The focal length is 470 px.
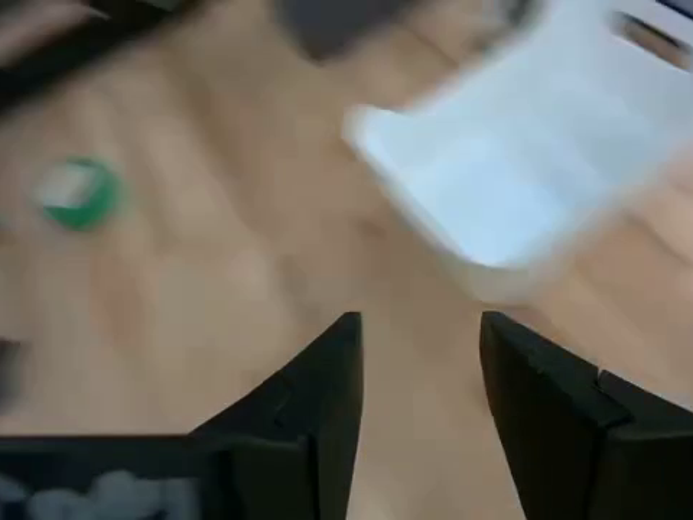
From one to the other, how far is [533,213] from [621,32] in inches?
5.18

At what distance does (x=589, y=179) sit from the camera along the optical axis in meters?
0.316

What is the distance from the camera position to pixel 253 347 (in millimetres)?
333

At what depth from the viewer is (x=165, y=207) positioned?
41.7 centimetres

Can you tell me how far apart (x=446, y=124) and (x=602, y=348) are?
171mm

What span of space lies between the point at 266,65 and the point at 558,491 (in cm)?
46.9

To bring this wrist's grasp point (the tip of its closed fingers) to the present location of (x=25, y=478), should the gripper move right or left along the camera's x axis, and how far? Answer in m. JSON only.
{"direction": "left", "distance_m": 0.043}

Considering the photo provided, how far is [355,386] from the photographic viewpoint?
0.293ft

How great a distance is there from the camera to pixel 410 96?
1.300ft

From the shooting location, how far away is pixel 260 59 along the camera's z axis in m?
0.472

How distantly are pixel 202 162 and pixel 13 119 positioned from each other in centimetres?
26.4

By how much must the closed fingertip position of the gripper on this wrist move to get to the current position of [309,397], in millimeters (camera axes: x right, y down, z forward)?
(-25, 1, -40)

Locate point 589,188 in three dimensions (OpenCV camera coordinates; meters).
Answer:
(0.169, -0.050, 0.313)

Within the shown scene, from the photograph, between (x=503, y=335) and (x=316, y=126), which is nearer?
(x=503, y=335)

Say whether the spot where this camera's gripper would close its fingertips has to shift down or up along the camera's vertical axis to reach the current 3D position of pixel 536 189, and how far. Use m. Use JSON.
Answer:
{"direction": "up", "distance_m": 0.068}

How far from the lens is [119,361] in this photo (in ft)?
1.178

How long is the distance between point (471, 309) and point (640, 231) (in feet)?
0.400

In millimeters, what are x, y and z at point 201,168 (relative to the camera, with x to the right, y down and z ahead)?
(-126, -81, 426)

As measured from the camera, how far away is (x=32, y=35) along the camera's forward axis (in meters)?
0.572

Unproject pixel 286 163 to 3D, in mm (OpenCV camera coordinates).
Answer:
(-49, -80, 401)

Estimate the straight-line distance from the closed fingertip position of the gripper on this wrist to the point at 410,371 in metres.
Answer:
0.195

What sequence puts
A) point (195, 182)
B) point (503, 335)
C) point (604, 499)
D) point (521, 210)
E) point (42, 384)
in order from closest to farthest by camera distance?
point (604, 499) < point (503, 335) < point (521, 210) < point (42, 384) < point (195, 182)

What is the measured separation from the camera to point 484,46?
39.6 centimetres

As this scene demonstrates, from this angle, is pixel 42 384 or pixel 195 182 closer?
pixel 42 384

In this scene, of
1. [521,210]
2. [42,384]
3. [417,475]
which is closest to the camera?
[417,475]

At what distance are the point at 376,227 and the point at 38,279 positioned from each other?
0.293m
